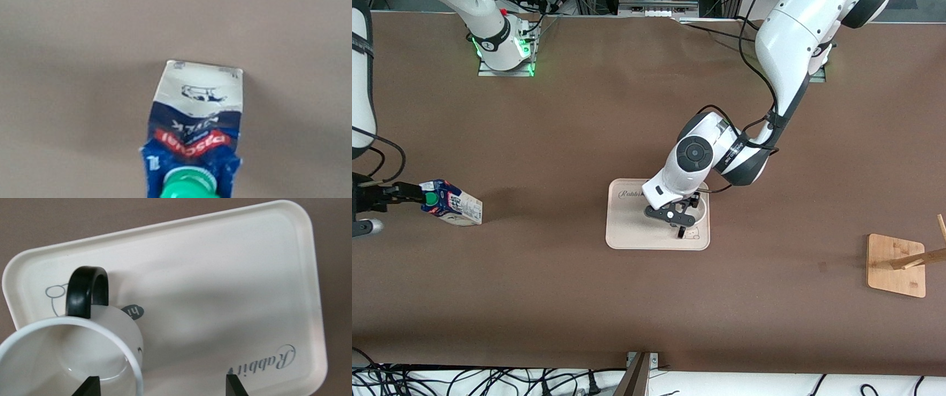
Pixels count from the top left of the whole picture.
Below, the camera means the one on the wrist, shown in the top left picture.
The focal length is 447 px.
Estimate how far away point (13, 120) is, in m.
0.471
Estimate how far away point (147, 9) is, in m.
0.429
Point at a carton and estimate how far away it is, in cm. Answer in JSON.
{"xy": [191, 128], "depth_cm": 30.3}
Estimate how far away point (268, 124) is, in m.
0.450
